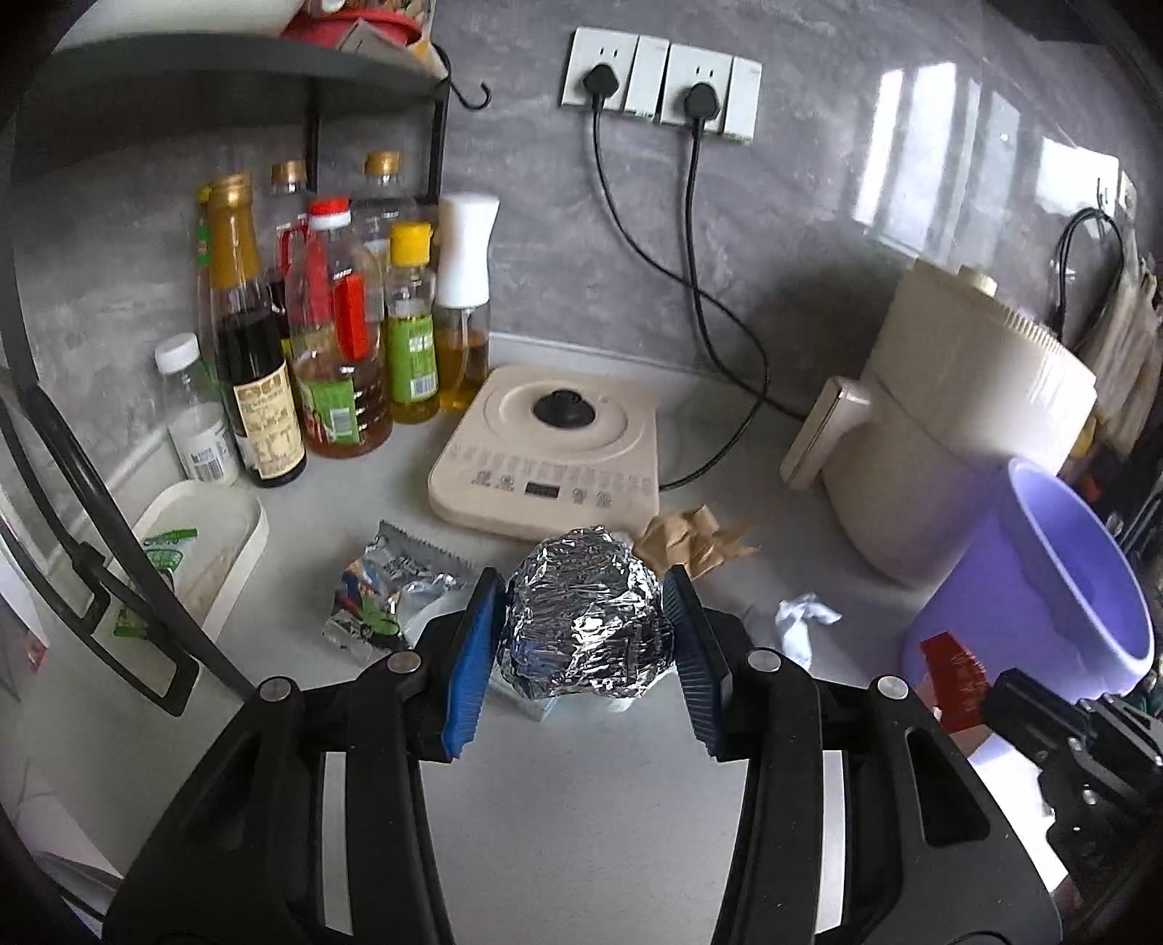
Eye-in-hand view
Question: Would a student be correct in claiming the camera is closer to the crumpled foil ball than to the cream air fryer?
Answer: yes

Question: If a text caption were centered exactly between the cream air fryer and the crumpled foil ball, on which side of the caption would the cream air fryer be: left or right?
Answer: right

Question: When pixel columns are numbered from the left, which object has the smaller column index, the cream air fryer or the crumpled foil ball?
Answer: the crumpled foil ball

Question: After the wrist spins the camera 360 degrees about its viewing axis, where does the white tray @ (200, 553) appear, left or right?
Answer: left

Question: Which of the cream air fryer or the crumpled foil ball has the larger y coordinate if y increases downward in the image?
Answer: the crumpled foil ball

